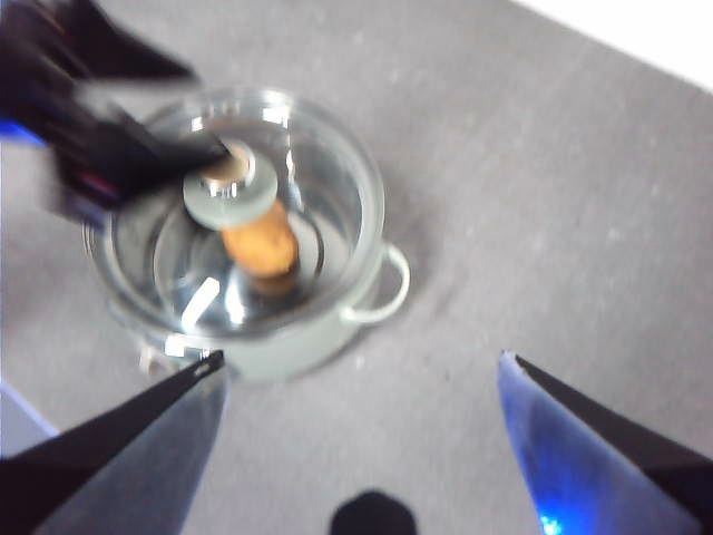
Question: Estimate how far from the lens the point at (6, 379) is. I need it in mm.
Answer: 479 mm

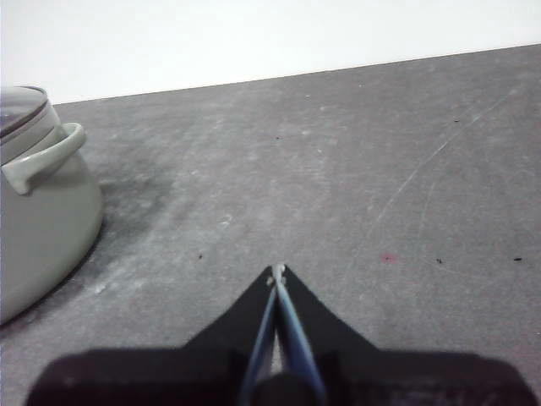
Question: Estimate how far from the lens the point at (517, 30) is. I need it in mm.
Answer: 648 mm

